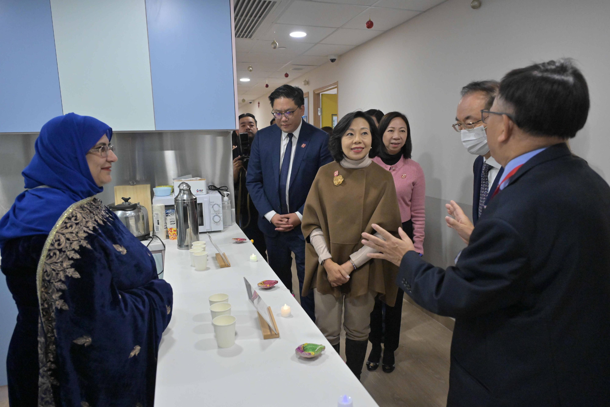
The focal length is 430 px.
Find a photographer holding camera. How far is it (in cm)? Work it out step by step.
Position in the image: (239, 181)
Edges: (240, 115), (265, 260)
Apparent size = sqrt((265 - 240)^2 + (260 - 115)^2) = 147 px
Actual size: about 112.5 cm
Depth = focal length * actual size / apparent size = 430 * 112.5 / 147 = 329.1 cm
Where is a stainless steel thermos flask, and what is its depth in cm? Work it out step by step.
Position in the image: (186, 217)
Edges: (185, 182), (187, 249)
Apparent size = sqrt((187 - 185)^2 + (249 - 182)^2) = 67 px
Actual size: about 37.7 cm
Depth = focal length * actual size / apparent size = 430 * 37.7 / 67 = 242.0 cm
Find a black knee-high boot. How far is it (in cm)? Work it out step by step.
Position in the image: (356, 355)
Edges: (355, 340), (359, 379)
Apparent size = sqrt((359 - 355)^2 + (379 - 340)^2) = 39 px
Actual size: about 19.5 cm
Depth = focal length * actual size / apparent size = 430 * 19.5 / 39 = 215.0 cm
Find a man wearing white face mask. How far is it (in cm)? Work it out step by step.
Position in the image: (476, 147)
Edges: (467, 241), (479, 82)
Apparent size = sqrt((479 - 467)^2 + (241 - 82)^2) = 159 px
Actual size: about 74.3 cm
Depth = focal length * actual size / apparent size = 430 * 74.3 / 159 = 200.9 cm
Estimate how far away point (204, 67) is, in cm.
271.8
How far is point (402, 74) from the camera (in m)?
3.84
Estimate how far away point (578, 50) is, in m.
2.34
